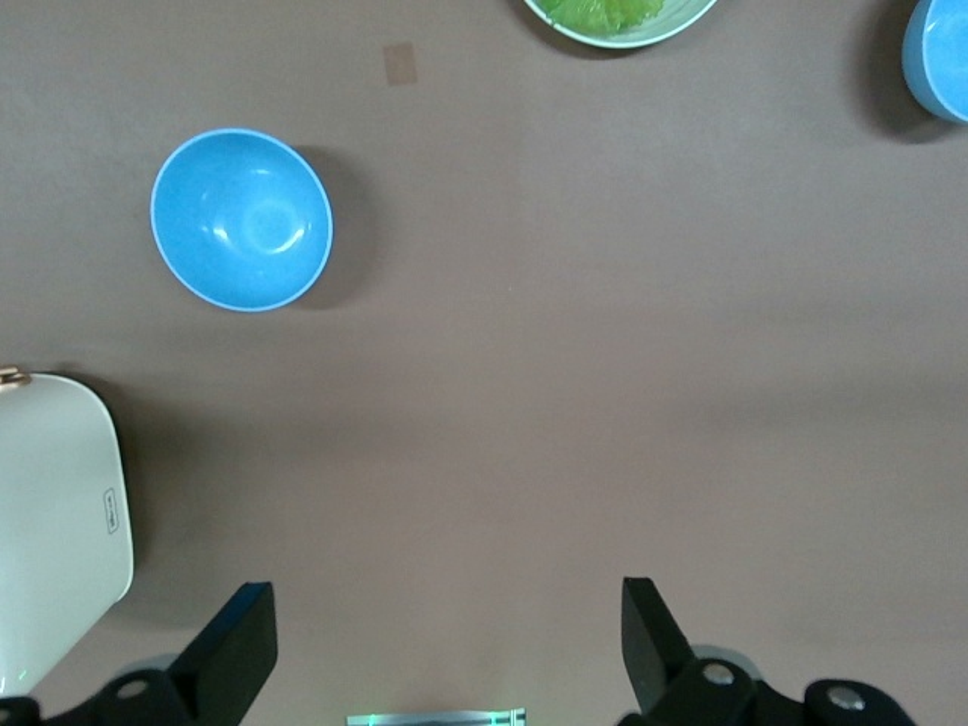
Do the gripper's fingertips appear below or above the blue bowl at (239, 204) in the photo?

In the photo, the gripper's fingertips are below the blue bowl at (239, 204).

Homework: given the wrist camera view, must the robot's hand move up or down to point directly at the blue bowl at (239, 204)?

Up in the wrist-cam view.

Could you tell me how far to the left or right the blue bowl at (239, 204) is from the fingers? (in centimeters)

That's 19.7 centimetres to the left.

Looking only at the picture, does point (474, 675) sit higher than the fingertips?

No.

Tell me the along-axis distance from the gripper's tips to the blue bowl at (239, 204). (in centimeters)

About 33.6 centimetres.

